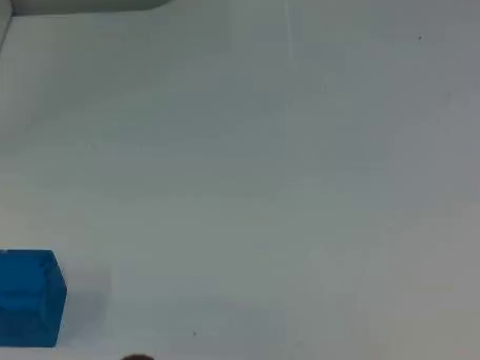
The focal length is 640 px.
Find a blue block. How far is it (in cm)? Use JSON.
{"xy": [16, 297], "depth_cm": 41.9}
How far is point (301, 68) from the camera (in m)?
0.643
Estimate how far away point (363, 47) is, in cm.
66.0
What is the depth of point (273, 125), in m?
0.591
